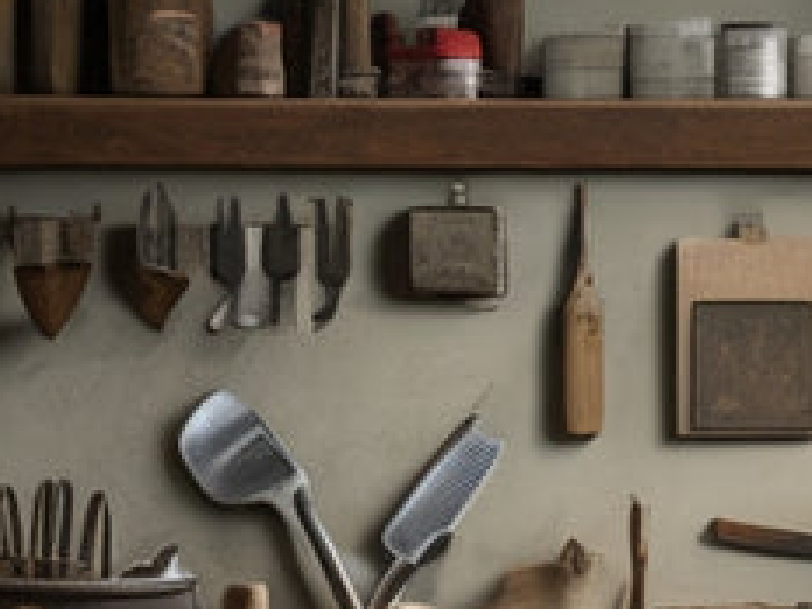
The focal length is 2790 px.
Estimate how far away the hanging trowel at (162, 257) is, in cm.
600.4
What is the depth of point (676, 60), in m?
6.02
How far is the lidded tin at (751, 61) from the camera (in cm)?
600.8
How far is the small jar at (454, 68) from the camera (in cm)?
596.9
